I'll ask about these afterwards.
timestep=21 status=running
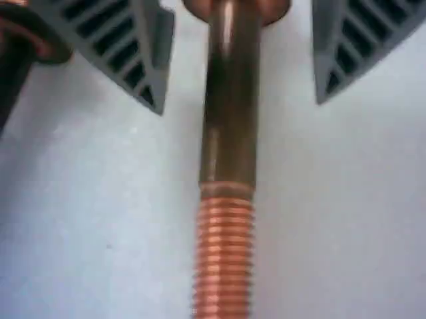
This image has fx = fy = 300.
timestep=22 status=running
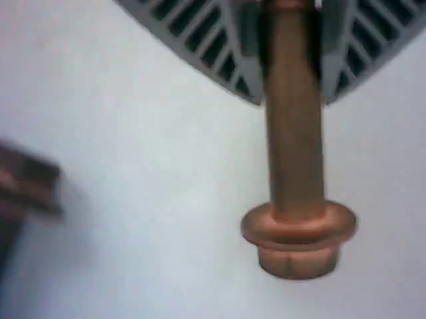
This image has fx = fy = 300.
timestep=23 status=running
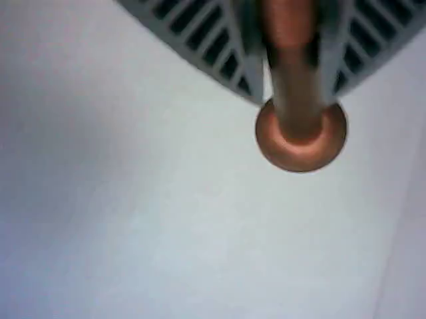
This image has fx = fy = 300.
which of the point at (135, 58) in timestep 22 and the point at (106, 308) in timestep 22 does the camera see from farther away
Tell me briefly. The point at (106, 308) in timestep 22 is more distant.
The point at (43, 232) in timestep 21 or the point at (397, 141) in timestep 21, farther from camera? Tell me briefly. the point at (43, 232) in timestep 21
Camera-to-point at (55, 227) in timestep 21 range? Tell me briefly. Estimated at 6.3 inches.
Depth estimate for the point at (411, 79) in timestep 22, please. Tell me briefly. Estimated at 5.1 inches.
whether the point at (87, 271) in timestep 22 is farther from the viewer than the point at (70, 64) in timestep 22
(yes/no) Yes.
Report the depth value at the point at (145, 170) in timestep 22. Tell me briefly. Roughly 6.1 inches from the viewpoint.
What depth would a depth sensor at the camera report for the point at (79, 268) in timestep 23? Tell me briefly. 10.9 inches from the camera.
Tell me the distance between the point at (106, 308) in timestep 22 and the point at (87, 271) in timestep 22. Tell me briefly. Roughly 1.0 inches.
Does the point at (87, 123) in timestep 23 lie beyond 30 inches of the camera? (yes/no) No.
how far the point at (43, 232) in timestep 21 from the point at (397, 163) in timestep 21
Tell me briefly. Around 7.1 inches, point to point.
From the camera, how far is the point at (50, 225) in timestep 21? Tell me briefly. 6.2 inches or so.
